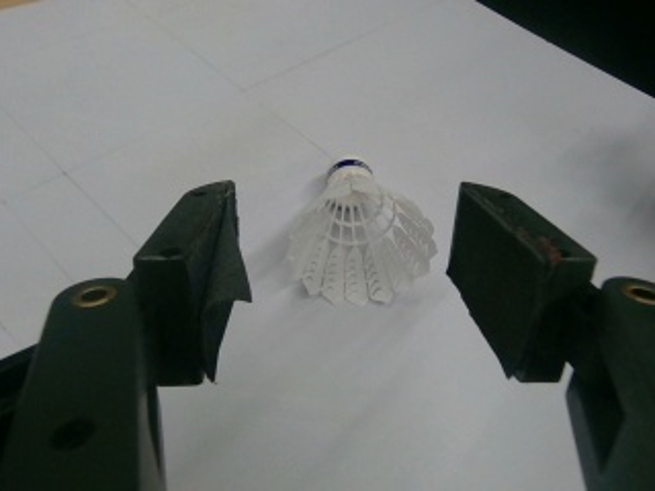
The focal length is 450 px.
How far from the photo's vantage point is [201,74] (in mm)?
291

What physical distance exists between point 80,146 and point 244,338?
14.2 centimetres

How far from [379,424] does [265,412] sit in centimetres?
4.6

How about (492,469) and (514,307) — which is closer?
(514,307)

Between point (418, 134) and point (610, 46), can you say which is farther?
point (610, 46)

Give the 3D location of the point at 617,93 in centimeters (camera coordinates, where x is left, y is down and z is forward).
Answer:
(-24.8, -13.1, 37.9)

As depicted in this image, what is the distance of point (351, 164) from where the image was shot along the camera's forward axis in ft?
0.75

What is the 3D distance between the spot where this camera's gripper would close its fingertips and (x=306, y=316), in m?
0.10

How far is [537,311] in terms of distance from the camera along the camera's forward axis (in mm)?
81

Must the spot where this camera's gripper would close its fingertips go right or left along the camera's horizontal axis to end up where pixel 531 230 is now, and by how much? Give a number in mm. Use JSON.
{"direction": "right", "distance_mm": 36}

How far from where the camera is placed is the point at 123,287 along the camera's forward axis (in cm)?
7.8

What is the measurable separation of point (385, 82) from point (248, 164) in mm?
138

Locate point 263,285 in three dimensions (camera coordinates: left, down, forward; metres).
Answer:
(0.030, 0.019, 0.206)

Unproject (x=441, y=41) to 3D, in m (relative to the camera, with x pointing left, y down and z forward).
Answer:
(-0.097, -0.175, 0.381)

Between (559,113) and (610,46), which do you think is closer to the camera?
(559,113)

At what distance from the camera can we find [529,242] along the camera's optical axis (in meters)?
0.08

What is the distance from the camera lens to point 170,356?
3.22 inches

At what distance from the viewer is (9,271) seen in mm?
187

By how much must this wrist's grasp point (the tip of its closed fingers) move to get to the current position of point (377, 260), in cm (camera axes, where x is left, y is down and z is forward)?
(-2.1, 1.2, 11.3)

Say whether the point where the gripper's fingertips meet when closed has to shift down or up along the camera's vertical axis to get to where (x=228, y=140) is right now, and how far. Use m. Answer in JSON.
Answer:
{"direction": "up", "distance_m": 0.057}

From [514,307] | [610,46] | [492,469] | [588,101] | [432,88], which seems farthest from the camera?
[610,46]

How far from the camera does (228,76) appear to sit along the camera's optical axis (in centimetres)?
29.6

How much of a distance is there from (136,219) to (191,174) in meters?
0.04

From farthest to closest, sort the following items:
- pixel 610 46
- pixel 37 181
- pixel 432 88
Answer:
pixel 610 46 > pixel 432 88 > pixel 37 181

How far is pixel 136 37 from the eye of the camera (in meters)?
0.30

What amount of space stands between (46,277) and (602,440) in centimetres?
20.4

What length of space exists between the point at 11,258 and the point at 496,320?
0.20 metres
